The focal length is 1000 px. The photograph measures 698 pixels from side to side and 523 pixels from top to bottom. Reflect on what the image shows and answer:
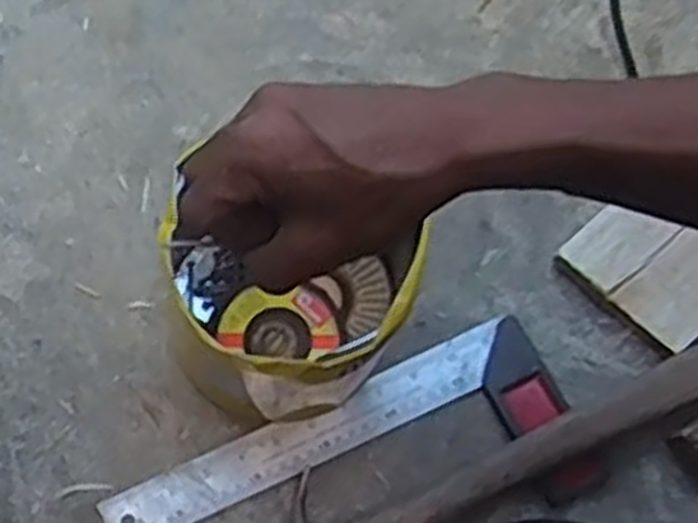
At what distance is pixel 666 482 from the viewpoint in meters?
0.67

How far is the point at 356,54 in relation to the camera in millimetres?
757

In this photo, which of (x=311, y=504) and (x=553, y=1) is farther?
(x=553, y=1)

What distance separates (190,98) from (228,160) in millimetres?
325

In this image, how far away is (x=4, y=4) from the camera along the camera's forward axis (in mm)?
737

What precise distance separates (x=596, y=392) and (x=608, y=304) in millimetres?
60

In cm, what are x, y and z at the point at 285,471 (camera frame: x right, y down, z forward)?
(-4.2, 13.6, 65.0)

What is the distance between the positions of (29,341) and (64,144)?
148mm

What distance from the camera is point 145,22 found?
0.75 meters

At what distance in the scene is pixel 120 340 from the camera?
664 mm

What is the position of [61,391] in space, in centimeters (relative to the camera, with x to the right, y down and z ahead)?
(-19.2, 8.7, 64.8)

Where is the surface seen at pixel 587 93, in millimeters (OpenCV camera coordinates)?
(88, -64, 406)

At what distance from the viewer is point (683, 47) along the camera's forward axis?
78.4cm

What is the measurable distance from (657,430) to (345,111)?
0.36 meters

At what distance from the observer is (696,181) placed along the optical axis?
40.8 centimetres

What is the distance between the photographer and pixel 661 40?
78.2 cm

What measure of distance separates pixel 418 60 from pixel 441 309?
0.19 m

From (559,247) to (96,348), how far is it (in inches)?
12.55

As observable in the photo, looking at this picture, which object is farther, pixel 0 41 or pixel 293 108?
pixel 0 41

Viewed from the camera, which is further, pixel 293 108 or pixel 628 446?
pixel 628 446

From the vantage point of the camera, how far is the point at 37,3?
0.74 meters

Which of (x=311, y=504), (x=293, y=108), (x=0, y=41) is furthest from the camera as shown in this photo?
(x=0, y=41)

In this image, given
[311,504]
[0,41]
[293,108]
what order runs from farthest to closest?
1. [0,41]
2. [311,504]
3. [293,108]
